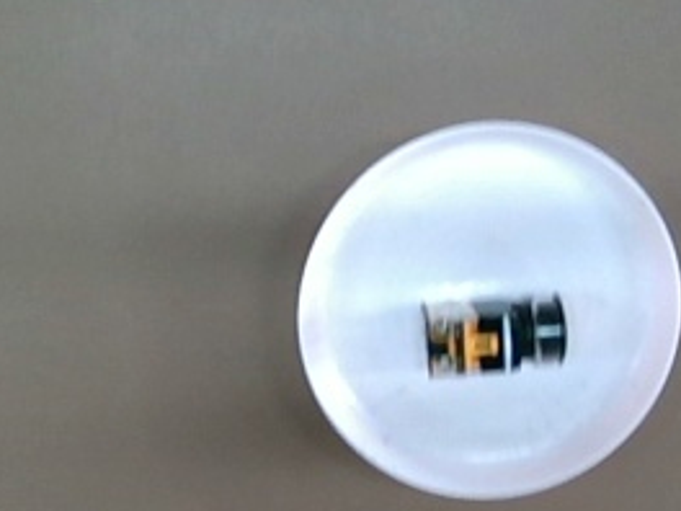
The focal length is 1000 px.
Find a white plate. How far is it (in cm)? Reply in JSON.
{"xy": [478, 210], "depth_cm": 48.1}
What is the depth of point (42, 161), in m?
0.472
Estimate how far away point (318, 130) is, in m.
0.471
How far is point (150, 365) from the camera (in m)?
0.502
